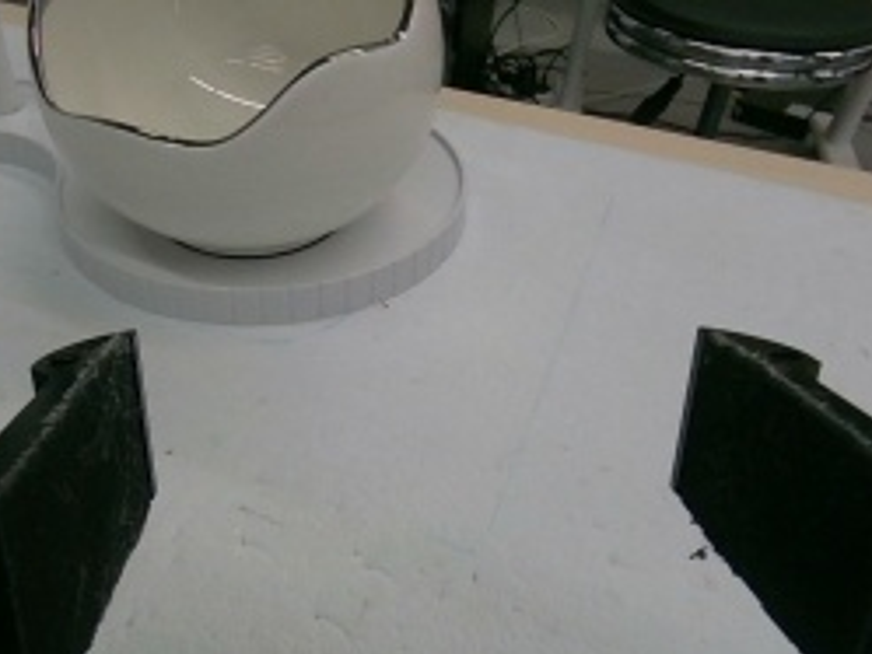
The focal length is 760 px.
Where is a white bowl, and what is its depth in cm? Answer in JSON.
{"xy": [320, 103], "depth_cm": 21.1}
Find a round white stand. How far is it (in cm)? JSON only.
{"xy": [313, 285], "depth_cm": 26.2}
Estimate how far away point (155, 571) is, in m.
0.195
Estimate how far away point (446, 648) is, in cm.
18.1
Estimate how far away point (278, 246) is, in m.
0.258
